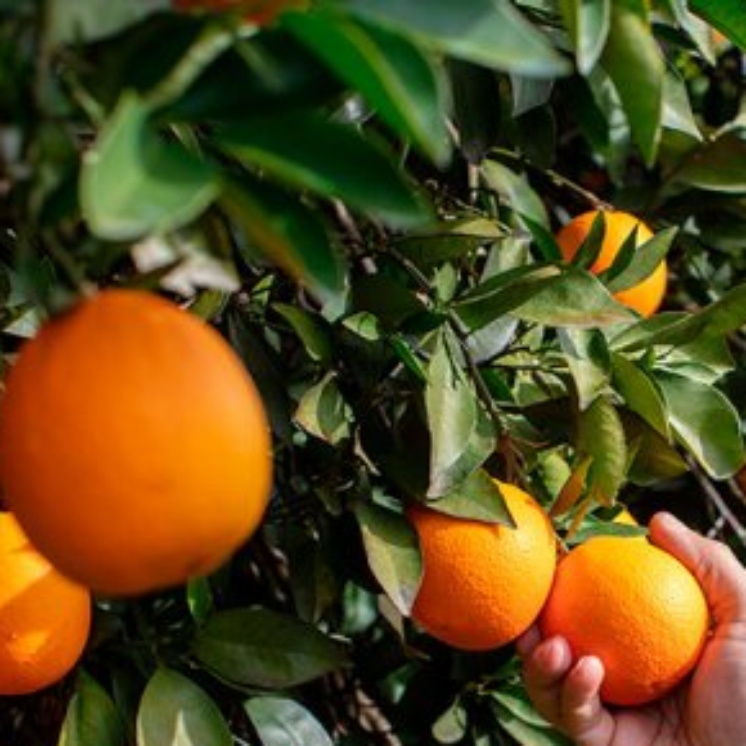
how far away is pixel (189, 50) from the camera in this shot Answer: Roughly 0.688 m.
In three-dimensional space, how far apart are pixel (183, 57) and the orange fruit at (132, 443)? Answer: Just about 0.102 m.
distance camera the orange fruit at (132, 443) Answer: 0.695 m from the camera.
Not the pixel distance, the real one: how far is pixel (580, 675) from pixel (670, 592)? Answer: 0.043 m or so.
Pixel (580, 675) — depth? Answer: Depth: 0.932 m.
does pixel (670, 592) sit further than 0.52 m away from the lens
True or false? Answer: True
